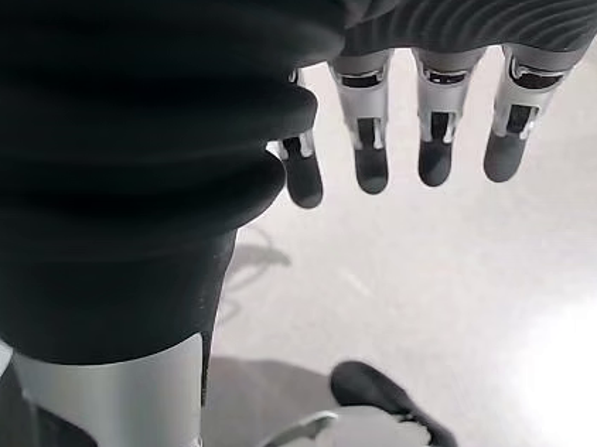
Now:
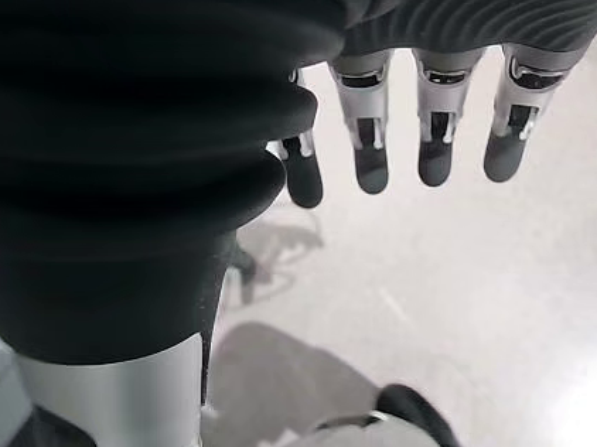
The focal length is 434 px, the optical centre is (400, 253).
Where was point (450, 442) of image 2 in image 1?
[406, 404]
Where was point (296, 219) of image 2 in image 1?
hidden
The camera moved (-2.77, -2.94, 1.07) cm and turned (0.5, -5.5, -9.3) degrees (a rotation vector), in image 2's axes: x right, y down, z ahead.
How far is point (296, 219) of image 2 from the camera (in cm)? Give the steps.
Same point in image 1: hidden, so can't triangulate
Depth by eye: about 60.6 cm
